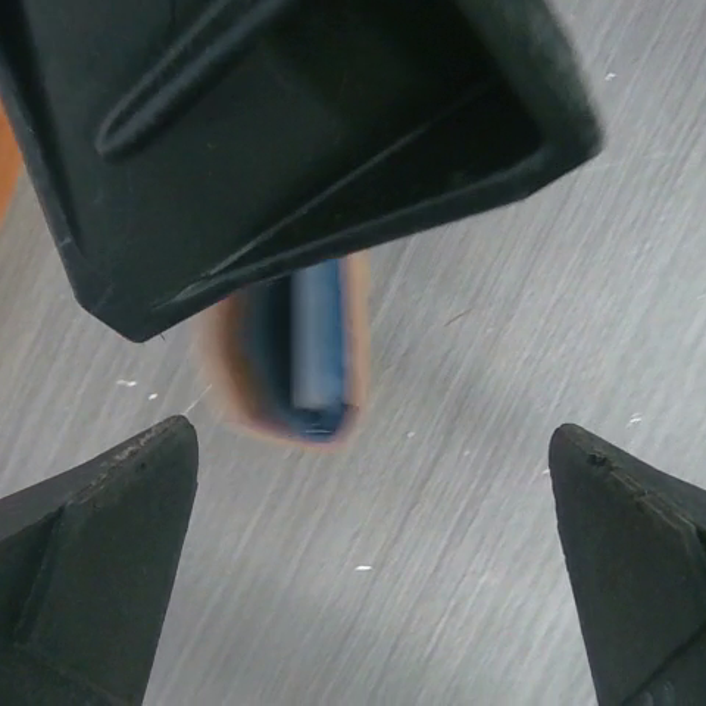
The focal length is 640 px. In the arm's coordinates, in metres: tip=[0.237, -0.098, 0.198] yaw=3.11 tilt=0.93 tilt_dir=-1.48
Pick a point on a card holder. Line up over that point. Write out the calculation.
Card holder: pixel (284, 331)
Spot straight below the gripper: (435, 408)
Error right in the picture ≈ -0.026 m
Error up in the picture ≈ 0.025 m
Picture right, in the arm's axes = (cos(yaw), sin(yaw)) = (cos(3.11), sin(3.11)) = (-1.000, 0.032)
Picture up, in the arm's axes = (-sin(yaw), cos(yaw)) = (-0.032, -1.000)
Move = error right × picture right + error up × picture up = -0.026 × (-1.000, 0.032) + 0.025 × (-0.032, -1.000) = (0.025, -0.026) m
New position = tip + move = (0.237, -0.098) + (0.025, -0.026) = (0.262, -0.124) m
Length of the move = √(0.025² + (-0.026)²) = 0.036 m
Lined up before the move (within 0.02 m)? 0.036 ≥ 0.02, so no
